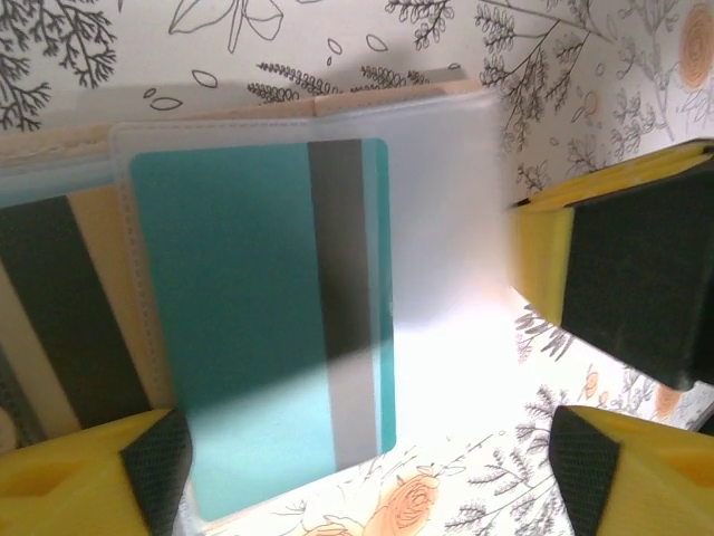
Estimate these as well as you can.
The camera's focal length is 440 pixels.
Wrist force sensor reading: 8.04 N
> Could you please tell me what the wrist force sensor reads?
It reads 8.04 N.
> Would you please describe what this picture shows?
A close-up from a gripper's camera shows a teal card with a dark stripe in a clear plastic sleeve, lying on a surface with a botanical line-drawing pattern, with black and yellow parts at the edges.
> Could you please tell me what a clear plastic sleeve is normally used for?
It is normally used to hold and protect flat items such as cards.
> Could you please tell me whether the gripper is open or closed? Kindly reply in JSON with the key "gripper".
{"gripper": "open"}
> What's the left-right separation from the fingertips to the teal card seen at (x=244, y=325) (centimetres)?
left by 2.8 cm
